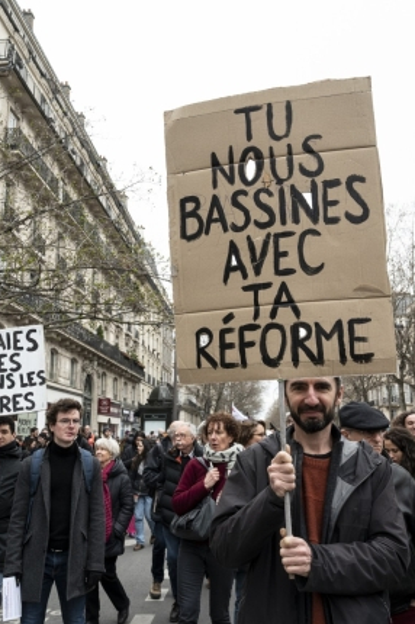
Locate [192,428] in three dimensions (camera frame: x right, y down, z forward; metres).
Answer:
(-0.15, 1.18, 6.65)

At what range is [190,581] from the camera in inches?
189

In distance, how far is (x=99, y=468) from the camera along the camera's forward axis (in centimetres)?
463

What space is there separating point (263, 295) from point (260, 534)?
0.98 metres

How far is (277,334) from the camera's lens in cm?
272

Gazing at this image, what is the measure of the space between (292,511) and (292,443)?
26 cm

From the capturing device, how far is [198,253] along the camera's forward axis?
9.54 ft

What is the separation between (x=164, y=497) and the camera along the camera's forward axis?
696cm

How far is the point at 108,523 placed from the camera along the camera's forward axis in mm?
6416

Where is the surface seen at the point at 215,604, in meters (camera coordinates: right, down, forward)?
(0.06, 2.11, 4.77)

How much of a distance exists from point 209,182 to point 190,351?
775mm

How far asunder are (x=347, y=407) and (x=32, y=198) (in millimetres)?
12670

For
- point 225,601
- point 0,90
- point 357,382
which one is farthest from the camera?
point 357,382

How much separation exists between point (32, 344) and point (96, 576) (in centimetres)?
197

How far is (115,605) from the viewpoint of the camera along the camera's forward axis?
21.6ft

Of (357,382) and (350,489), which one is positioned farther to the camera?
(357,382)

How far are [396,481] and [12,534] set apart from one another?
2438 mm

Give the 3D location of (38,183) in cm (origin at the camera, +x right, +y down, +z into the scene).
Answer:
(-433, -329, 1679)

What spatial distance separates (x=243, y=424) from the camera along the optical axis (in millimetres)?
7436

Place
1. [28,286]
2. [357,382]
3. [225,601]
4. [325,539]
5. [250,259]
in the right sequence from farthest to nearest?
[357,382] → [28,286] → [225,601] → [250,259] → [325,539]

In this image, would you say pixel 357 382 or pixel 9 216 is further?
pixel 357 382

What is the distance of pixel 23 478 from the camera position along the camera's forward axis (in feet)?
14.4

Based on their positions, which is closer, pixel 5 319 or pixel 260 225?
pixel 260 225
